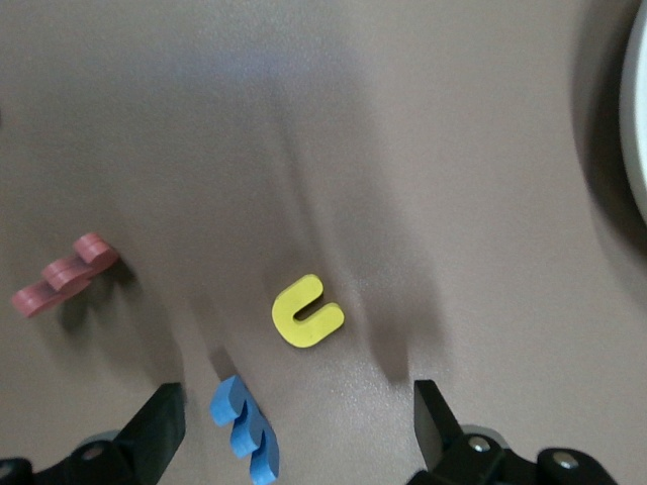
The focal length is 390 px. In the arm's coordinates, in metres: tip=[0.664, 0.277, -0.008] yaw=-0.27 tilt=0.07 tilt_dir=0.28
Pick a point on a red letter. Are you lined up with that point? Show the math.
Red letter: at (64, 275)
Where the gripper would land: (299, 386)
Offset right in the picture: about -0.078 m
Offset up in the picture: about 0.053 m
Picture right, in the arm's axes = (cos(yaw), sin(yaw)) = (cos(-0.27), sin(-0.27)) = (0.964, -0.267)
Picture up, in the arm's axes = (-sin(yaw), cos(yaw)) = (0.267, 0.964)
Move = offset right * picture right + offset up * picture up = -0.078 * (0.964, -0.267) + 0.053 * (0.267, 0.964) = (-0.061, 0.072) m
Goal = tip + move = (0.664, 0.277) + (-0.061, 0.072) = (0.603, 0.349) m
Distance to move = sqrt((-0.061)^2 + 0.072^2) = 0.094 m
Lined up (within 0.02 m)? 0.094 >= 0.02, so no
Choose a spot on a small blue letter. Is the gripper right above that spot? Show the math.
Small blue letter: at (244, 437)
Where the gripper would land: (299, 386)
Offset right in the picture: about -0.020 m
Offset up in the picture: about -0.006 m
Picture right, in the arm's axes = (cos(yaw), sin(yaw)) = (cos(-0.27), sin(-0.27)) = (0.964, -0.267)
Picture up, in the arm's axes = (-sin(yaw), cos(yaw)) = (0.267, 0.964)
Move = offset right * picture right + offset up * picture up = -0.020 * (0.964, -0.267) + (-0.006) * (0.267, 0.964) = (-0.021, 0.000) m
Goal = tip + move = (0.664, 0.277) + (-0.021, 0.000) = (0.643, 0.277) m
Distance to move = sqrt((-0.021)^2 + 0.000^2) = 0.021 m
Lined up (within 0.02 m)? 0.021 >= 0.02, so no
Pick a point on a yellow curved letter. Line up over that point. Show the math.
Yellow curved letter: at (288, 321)
Where the gripper would land: (299, 386)
Offset right in the picture: about -0.004 m
Offset up in the picture: about 0.031 m
Picture right, in the arm's axes = (cos(yaw), sin(yaw)) = (cos(-0.27), sin(-0.27)) = (0.964, -0.267)
Picture up, in the arm's axes = (-sin(yaw), cos(yaw)) = (0.267, 0.964)
Move = offset right * picture right + offset up * picture up = -0.004 * (0.964, -0.267) + 0.031 * (0.267, 0.964) = (0.004, 0.031) m
Goal = tip + move = (0.664, 0.277) + (0.004, 0.031) = (0.668, 0.308) m
Distance to move = sqrt(0.004^2 + 0.031^2) = 0.031 m
Lined up before moving (within 0.02 m)? 0.031 >= 0.02, so no
